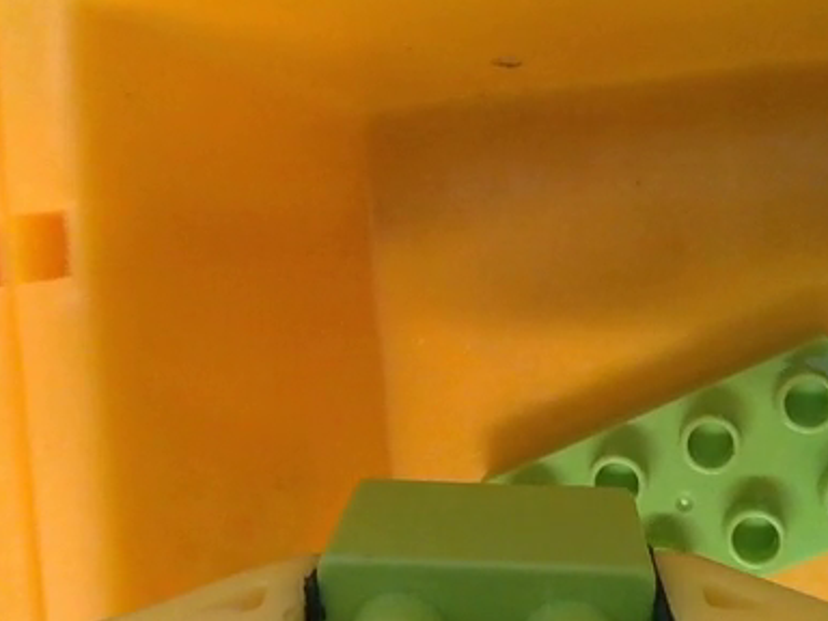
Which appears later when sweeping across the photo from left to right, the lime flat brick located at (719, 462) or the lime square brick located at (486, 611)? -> The lime flat brick
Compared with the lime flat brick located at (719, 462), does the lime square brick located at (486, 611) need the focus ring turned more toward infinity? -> No
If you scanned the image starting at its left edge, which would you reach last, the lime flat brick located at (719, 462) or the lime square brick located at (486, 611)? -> The lime flat brick
